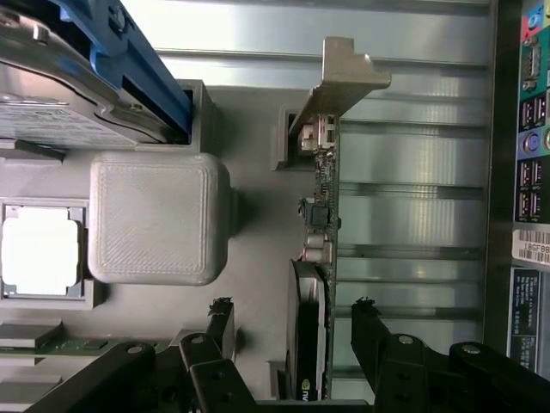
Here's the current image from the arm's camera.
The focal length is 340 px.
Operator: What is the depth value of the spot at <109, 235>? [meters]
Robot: 0.071m
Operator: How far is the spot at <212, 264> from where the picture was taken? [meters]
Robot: 0.072m
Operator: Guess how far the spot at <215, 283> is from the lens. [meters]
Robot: 0.212m
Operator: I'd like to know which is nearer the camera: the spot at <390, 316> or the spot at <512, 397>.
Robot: the spot at <512, 397>
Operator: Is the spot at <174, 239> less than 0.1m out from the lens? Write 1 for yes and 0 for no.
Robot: 1
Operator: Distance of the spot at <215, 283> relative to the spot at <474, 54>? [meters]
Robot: 0.221m
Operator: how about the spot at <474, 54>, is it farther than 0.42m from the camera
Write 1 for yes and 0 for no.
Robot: 0
